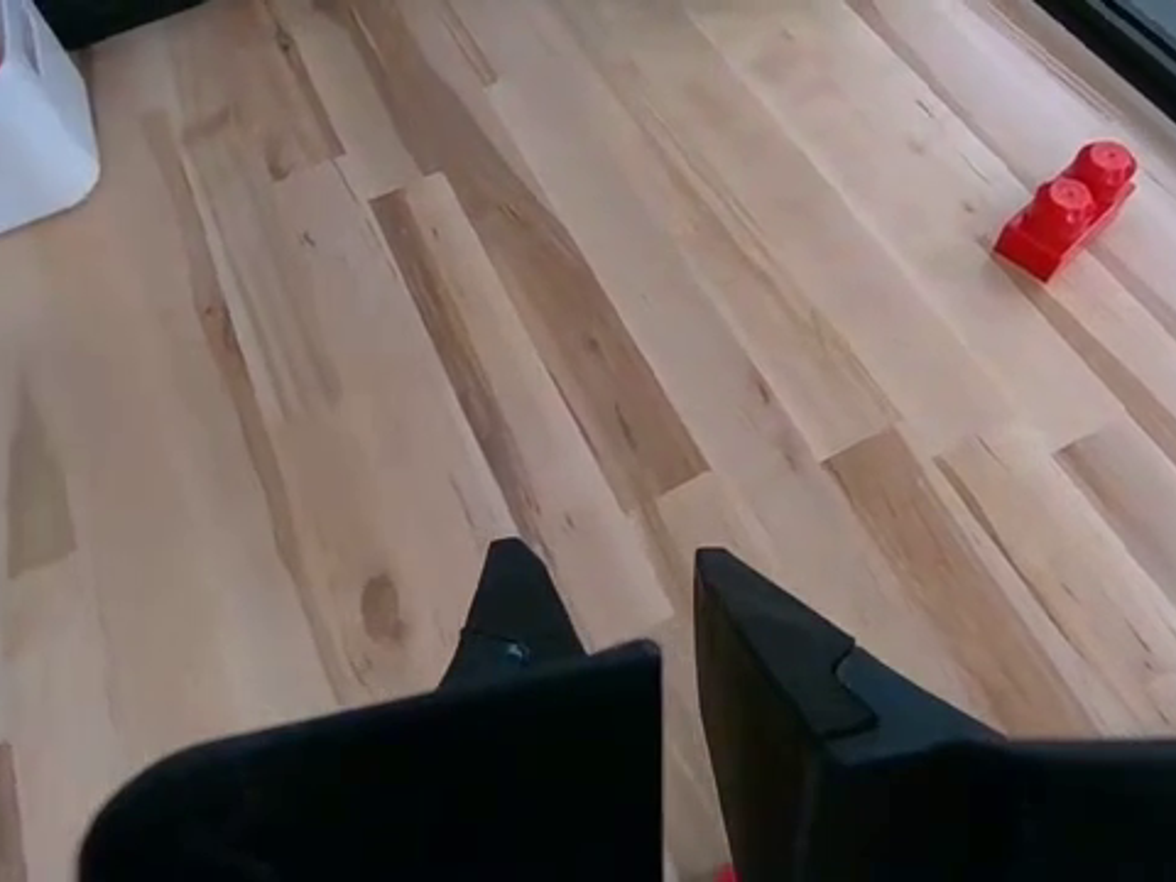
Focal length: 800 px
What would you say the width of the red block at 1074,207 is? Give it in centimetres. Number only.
3.3
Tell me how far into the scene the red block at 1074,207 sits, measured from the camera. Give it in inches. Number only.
14.2
